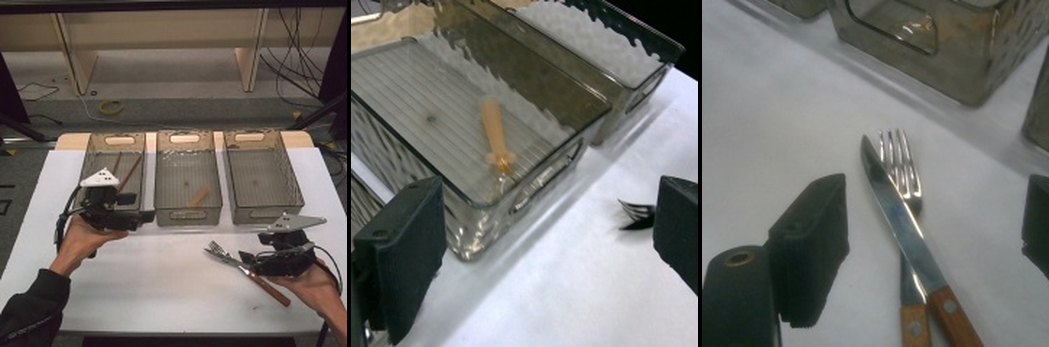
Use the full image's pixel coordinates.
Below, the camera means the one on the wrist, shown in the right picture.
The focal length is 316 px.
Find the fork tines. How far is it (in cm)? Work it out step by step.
Location: (899, 156)
Edges: (886, 169), (911, 161)
Size in the image = √((911 − 886)² + (169 − 161)²) = 26 px
Actual size ≈ 1.7 cm
Depth = focal length × actual size / size in the image = 316 × 1.7 / 26 = 20.7 cm
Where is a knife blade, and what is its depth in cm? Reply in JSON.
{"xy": [898, 210], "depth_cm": 18.5}
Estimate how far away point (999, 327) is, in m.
0.155
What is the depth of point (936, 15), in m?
0.179
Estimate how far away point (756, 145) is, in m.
0.228
